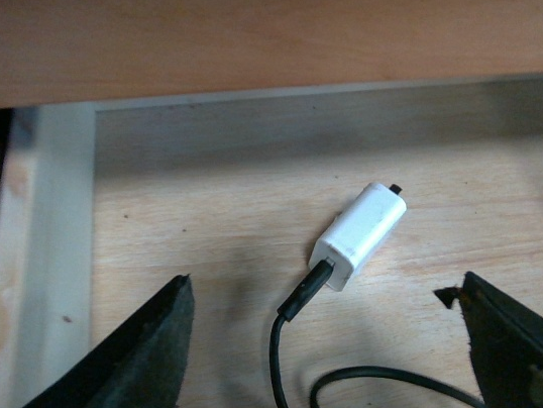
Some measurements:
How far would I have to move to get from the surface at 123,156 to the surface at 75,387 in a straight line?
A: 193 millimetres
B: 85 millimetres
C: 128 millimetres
A
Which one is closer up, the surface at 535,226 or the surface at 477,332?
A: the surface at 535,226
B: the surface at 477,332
B
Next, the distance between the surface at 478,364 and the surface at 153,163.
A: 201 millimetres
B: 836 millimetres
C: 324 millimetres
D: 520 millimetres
A
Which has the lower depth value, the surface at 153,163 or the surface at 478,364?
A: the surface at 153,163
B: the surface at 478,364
B
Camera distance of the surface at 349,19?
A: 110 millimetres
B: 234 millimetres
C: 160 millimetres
A
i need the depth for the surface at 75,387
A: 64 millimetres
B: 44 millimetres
A
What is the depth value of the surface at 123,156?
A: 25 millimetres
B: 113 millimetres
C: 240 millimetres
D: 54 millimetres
C
